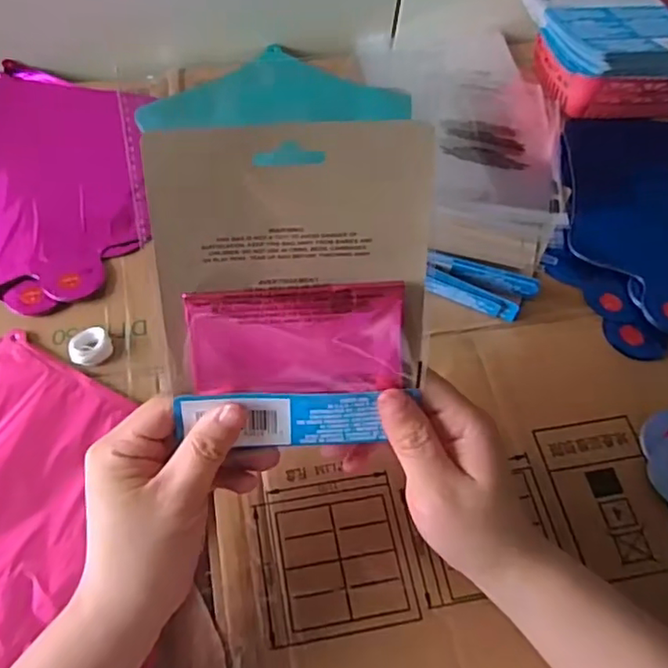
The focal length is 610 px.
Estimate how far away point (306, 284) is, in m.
0.257
